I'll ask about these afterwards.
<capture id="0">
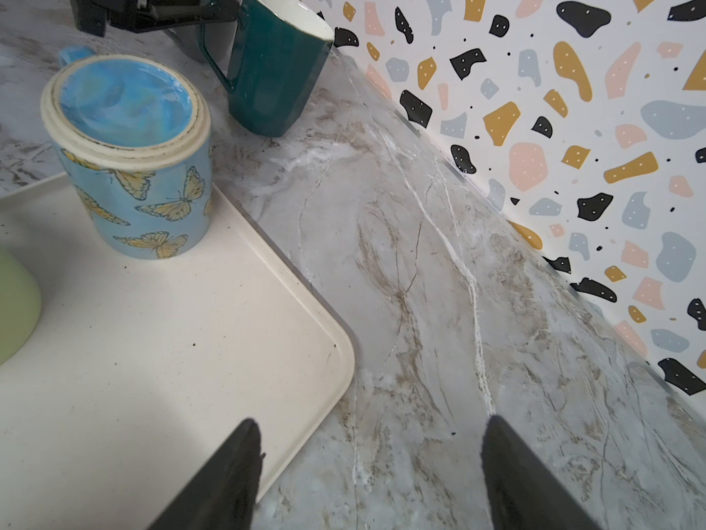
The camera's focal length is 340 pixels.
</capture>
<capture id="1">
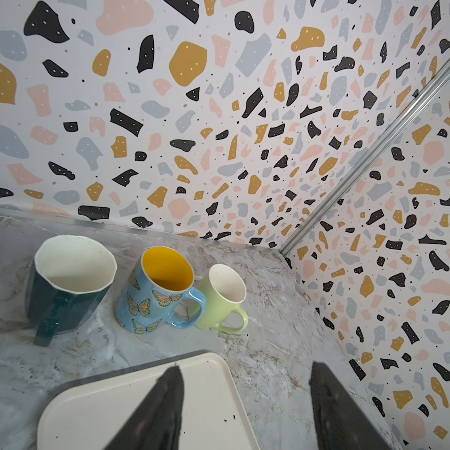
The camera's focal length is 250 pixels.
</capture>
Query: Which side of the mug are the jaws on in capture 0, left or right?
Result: right
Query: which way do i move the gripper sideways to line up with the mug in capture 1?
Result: left
